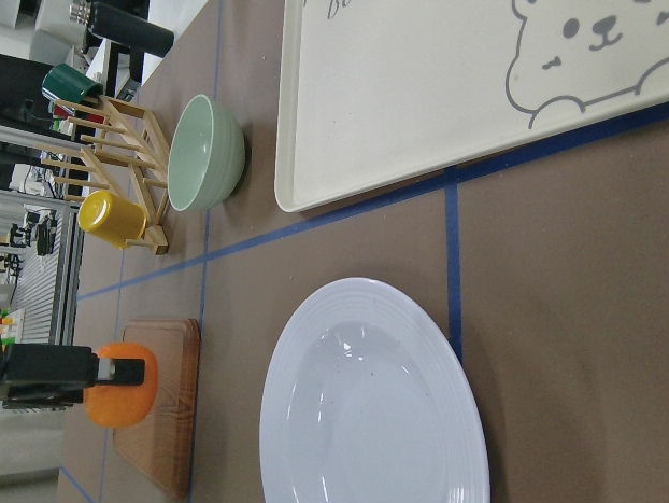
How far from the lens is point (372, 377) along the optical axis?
0.352m

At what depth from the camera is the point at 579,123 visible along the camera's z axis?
250mm

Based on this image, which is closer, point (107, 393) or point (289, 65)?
point (107, 393)

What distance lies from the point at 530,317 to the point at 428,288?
0.076m

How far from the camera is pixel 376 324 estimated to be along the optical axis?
325 mm

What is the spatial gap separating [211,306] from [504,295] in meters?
0.412

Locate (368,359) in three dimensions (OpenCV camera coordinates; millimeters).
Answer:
(24, 77, 353)

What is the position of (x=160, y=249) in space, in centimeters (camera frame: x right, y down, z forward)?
(-26.5, -0.3, 75.7)

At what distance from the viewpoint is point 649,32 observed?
0.235 meters

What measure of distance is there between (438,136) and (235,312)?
1.048 ft

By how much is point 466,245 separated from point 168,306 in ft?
1.764

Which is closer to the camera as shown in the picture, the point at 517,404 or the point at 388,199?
the point at 517,404

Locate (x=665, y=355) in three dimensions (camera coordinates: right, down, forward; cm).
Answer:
(14.5, 4.6, 21.7)

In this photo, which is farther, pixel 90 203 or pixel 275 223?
pixel 90 203

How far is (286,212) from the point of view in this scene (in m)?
0.493

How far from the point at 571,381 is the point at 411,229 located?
145 millimetres

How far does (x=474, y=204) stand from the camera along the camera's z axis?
1.014 ft

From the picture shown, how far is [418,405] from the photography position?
1.036 feet

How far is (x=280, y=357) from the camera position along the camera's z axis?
0.404 m

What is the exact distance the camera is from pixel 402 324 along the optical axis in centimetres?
30.3

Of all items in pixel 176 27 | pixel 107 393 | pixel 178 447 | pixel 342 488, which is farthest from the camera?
pixel 176 27

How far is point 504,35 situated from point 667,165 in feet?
0.427

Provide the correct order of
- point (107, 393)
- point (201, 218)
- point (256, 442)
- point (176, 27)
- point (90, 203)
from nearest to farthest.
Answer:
1. point (107, 393)
2. point (256, 442)
3. point (201, 218)
4. point (90, 203)
5. point (176, 27)
